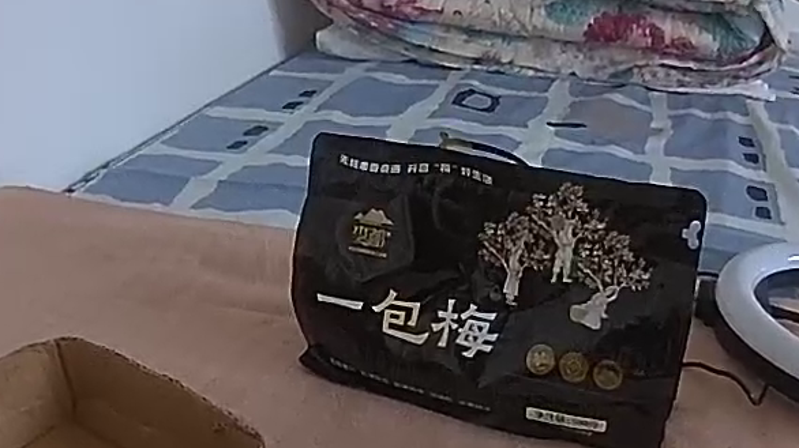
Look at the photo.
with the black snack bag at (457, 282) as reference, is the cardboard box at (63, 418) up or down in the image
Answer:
Down
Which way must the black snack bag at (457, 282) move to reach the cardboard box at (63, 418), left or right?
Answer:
Left
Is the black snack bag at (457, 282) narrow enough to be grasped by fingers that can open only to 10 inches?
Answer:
Yes
